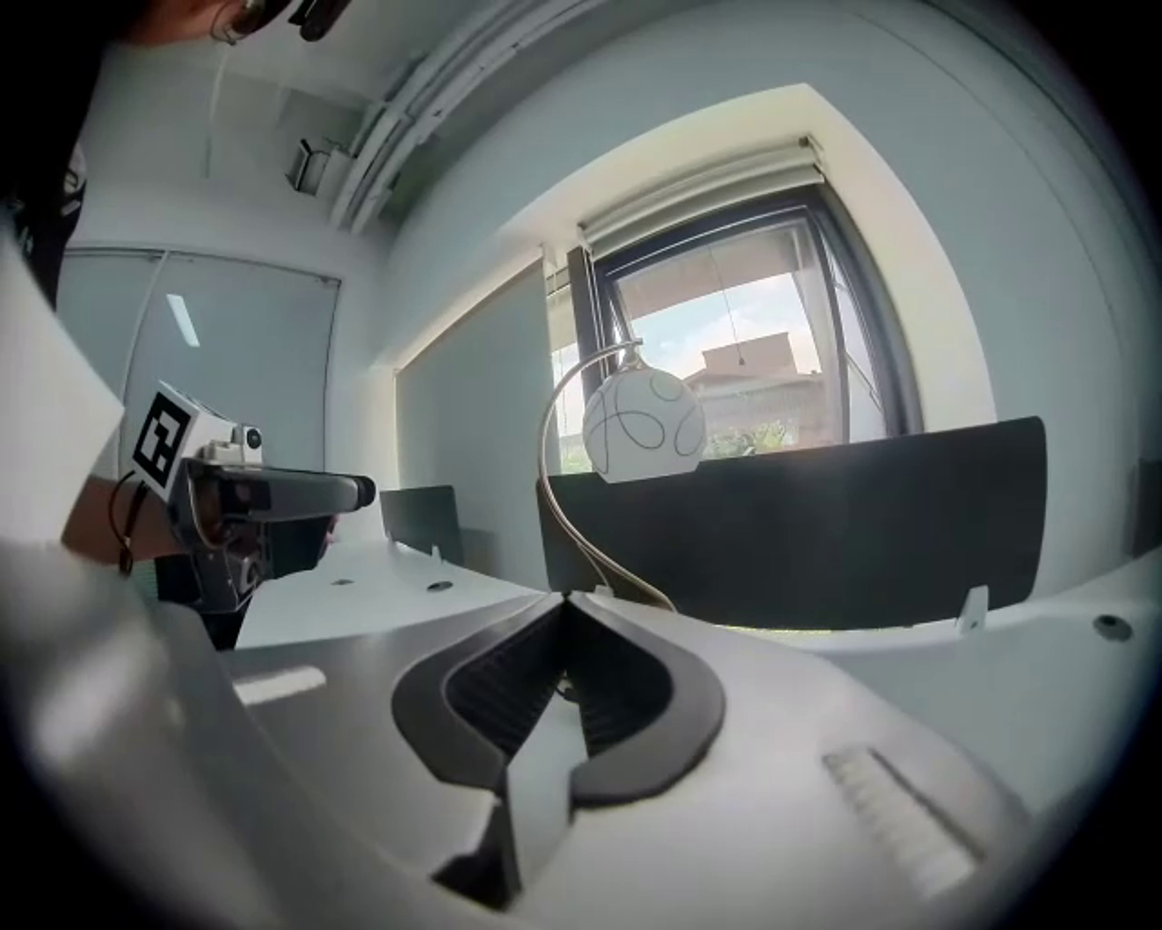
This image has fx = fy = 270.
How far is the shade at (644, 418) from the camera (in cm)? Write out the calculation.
True size ~ 11.3 cm
Opposite edges: (583, 426), (702, 411)
Size in the image = sqrt((702 - 583)**2 + (426 - 411)**2) = 120 px
Depth = focal length * true size / size in the image = 270 * 11.3 / 120 = 25.4 cm
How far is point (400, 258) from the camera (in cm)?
121.6
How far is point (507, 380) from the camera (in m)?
0.85
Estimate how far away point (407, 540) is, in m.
0.99
